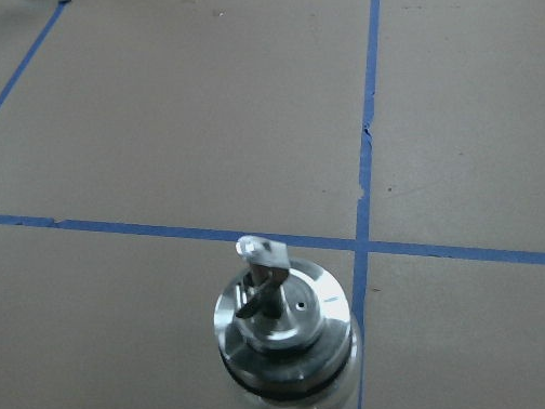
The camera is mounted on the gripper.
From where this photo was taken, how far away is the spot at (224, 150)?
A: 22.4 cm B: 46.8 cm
B
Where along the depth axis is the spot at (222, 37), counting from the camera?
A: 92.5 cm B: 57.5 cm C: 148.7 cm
B
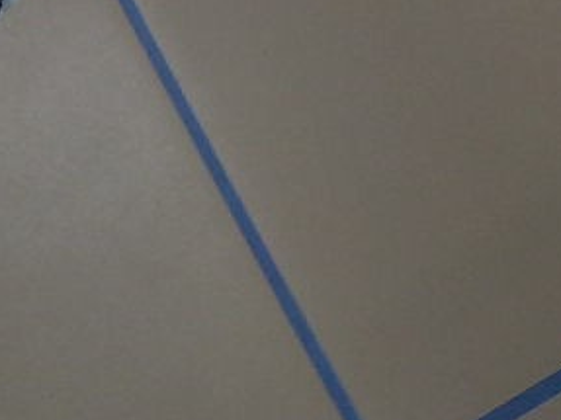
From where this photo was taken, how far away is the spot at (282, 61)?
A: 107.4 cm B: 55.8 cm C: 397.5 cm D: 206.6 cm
B
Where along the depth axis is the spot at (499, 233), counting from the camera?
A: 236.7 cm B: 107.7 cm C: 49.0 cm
C
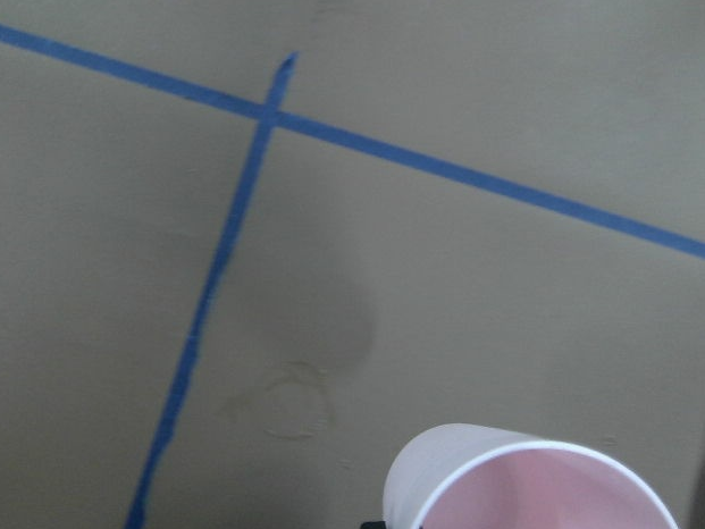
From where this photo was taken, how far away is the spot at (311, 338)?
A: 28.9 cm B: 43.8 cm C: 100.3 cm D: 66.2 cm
A
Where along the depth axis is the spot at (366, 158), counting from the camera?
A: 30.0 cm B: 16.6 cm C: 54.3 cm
A
